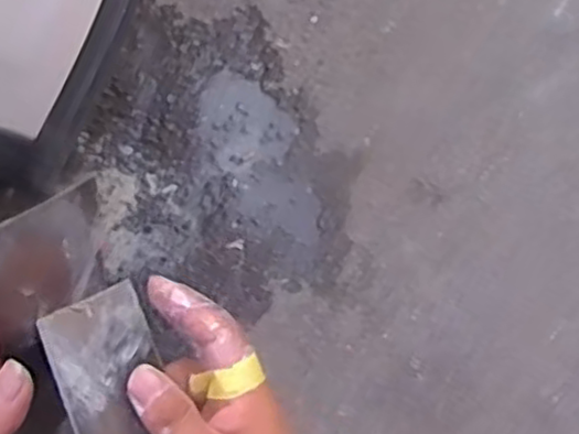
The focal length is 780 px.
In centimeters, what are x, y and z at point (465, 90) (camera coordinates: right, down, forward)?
(35.7, -25.5, 160.3)

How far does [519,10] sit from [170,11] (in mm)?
755

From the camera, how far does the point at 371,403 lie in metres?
1.397

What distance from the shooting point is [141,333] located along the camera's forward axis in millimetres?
392

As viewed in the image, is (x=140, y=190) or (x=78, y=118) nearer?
(x=78, y=118)

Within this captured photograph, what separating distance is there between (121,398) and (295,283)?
3.727ft

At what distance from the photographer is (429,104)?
159.8 centimetres

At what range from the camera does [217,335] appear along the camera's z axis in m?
0.375

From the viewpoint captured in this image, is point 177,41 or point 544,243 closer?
point 544,243

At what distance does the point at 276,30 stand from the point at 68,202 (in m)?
1.449

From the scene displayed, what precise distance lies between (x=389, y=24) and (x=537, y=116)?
0.379 metres

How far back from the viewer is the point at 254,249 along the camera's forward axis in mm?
1528

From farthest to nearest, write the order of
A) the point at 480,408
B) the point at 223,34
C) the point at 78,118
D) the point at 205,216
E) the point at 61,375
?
1. the point at 223,34
2. the point at 205,216
3. the point at 480,408
4. the point at 78,118
5. the point at 61,375

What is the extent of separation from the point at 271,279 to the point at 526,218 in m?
0.504

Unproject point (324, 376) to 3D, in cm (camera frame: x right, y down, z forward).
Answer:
(6.5, 29.2, 140.8)

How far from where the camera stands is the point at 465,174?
1.531 metres

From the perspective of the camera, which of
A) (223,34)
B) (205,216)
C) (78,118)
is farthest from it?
(223,34)

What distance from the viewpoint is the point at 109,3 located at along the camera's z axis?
1149 millimetres

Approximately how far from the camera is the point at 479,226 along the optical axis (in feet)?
4.937

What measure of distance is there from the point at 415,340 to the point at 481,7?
0.743m

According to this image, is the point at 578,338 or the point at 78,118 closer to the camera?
the point at 78,118

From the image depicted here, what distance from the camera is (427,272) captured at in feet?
4.860

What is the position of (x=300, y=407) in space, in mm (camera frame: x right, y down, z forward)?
(20, 346, 1396)
